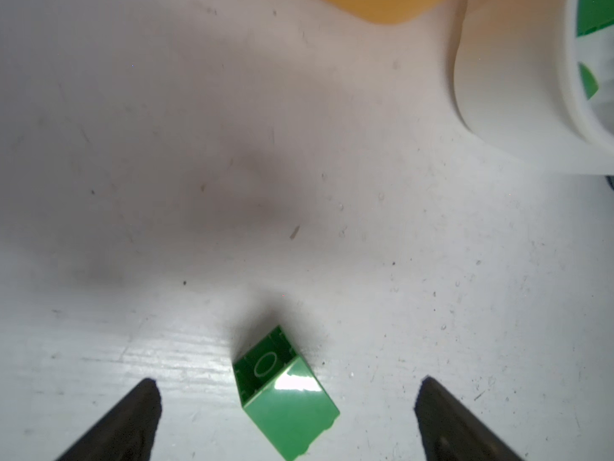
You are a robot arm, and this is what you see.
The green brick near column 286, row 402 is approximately 3.2 cm in width.
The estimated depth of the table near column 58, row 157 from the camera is 11.7 cm.
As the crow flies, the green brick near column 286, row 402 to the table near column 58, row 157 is 13.7 cm.
